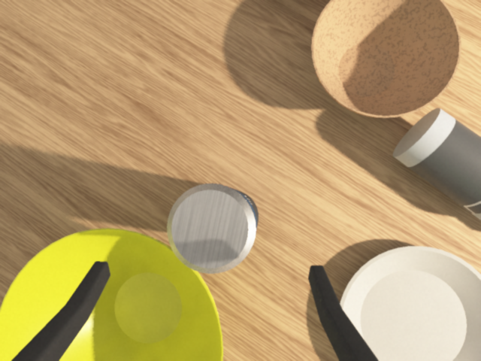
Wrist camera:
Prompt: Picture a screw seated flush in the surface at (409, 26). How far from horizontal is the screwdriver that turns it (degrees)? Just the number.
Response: 38

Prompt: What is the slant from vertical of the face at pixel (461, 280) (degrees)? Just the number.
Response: 59

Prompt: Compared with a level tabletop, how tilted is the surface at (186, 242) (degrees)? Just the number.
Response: 0

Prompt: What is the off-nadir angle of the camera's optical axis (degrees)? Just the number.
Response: 5

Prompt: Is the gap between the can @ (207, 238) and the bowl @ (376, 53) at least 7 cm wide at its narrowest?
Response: yes

